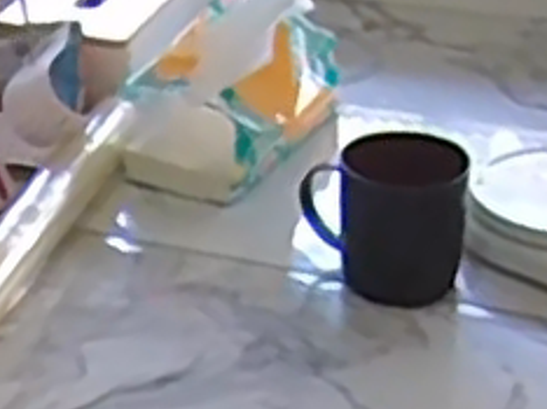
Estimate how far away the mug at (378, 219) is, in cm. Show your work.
Edge pixels: (386, 131), (386, 305)
True size ≈ 11.8 cm
Size in the image = 305 - 131 = 174 px
Focal length ≈ 1350 px
Distance = focal length · true size / size in the image = 1350 · 11.8 / 174 = 91.6 cm
